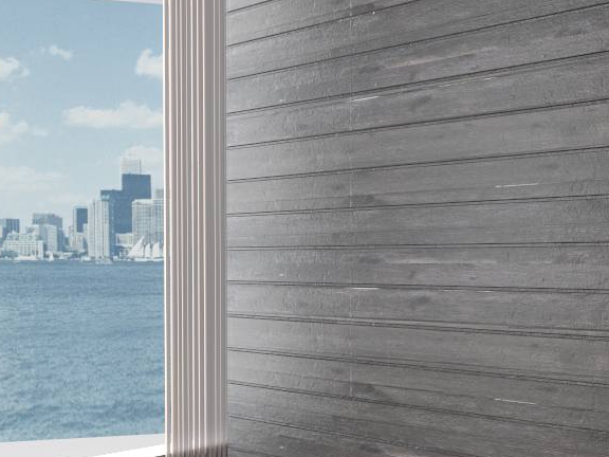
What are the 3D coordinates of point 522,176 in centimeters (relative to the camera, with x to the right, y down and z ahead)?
(62, -15, 264)

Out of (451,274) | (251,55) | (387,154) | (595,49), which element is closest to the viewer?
(595,49)

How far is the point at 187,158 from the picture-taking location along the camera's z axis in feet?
13.3

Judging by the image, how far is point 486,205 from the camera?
8.95 ft

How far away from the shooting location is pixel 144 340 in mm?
32285

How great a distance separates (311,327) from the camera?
324cm

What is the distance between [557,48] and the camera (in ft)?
8.44

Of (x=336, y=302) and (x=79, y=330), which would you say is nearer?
(x=336, y=302)

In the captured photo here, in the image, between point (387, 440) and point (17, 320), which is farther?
point (17, 320)

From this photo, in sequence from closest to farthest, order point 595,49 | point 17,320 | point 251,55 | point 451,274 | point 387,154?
point 595,49 < point 451,274 < point 387,154 < point 251,55 < point 17,320

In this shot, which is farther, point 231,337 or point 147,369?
point 147,369

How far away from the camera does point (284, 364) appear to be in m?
3.33

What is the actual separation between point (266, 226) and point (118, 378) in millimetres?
29704

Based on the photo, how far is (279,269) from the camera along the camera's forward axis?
11.0 ft

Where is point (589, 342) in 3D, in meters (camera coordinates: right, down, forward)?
(0.77, 0.30, 2.47)

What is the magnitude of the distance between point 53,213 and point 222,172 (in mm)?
28671

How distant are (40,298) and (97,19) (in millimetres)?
9506

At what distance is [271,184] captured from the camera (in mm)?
3402

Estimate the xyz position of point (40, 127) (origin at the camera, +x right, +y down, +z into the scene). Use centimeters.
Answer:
(-867, -330, 3170)

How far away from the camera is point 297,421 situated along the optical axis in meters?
3.28

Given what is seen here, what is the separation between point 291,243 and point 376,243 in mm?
403

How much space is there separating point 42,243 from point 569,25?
3053 centimetres

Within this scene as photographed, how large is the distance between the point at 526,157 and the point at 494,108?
7.1 inches
